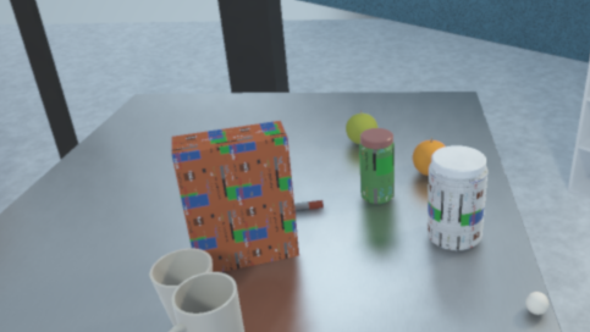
- camera proximity point (x=514, y=221) vs point (x=226, y=147): point (x=226, y=147)
- camera proximity the box at (x=237, y=194) vs point (x=365, y=170): the box at (x=237, y=194)
- camera proximity point (x=254, y=117) vs point (x=481, y=184): point (x=481, y=184)
